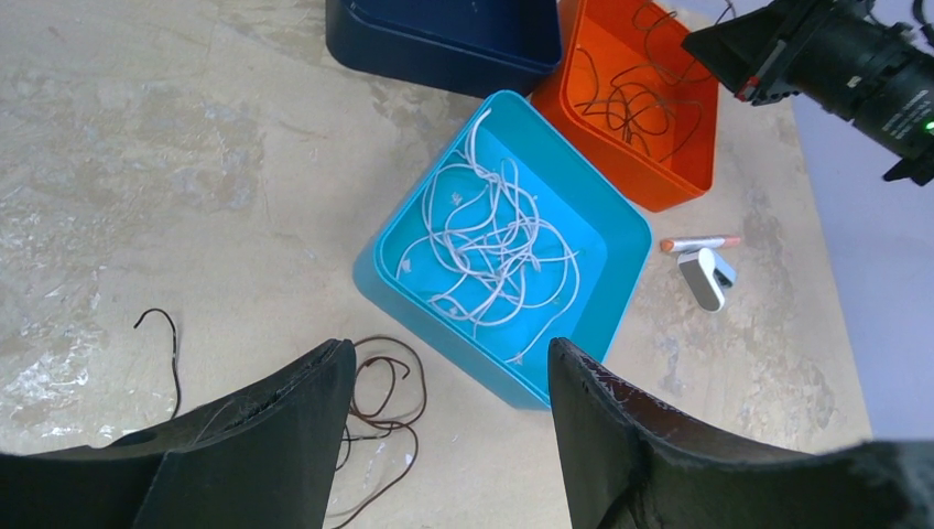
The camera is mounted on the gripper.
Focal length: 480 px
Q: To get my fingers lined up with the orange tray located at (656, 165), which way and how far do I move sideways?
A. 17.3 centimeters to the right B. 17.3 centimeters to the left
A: A
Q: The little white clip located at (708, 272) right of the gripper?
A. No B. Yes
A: B
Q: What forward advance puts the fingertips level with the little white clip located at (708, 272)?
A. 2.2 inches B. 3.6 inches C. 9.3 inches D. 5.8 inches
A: C
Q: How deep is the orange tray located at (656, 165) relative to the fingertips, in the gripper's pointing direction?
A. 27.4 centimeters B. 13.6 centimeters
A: A
